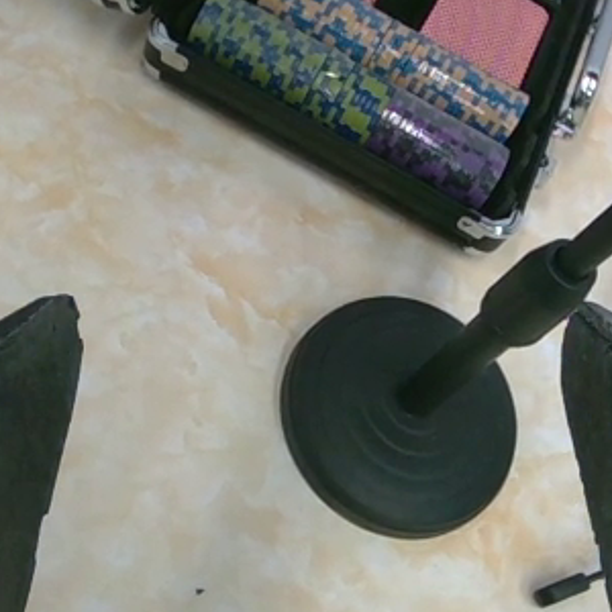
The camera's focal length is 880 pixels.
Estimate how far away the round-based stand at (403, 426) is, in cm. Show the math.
Physical size: about 10.7 cm
Edge pixels: (319, 324), (476, 515)
Apparent size = sqrt((476 - 319)^2 + (515 - 324)^2) = 247 px
Depth = focal length * physical size / apparent size = 880 * 10.7 / 247 = 38.1 cm
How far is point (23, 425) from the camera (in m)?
0.122
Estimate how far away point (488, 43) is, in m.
0.521
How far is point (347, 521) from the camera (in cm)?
37.0
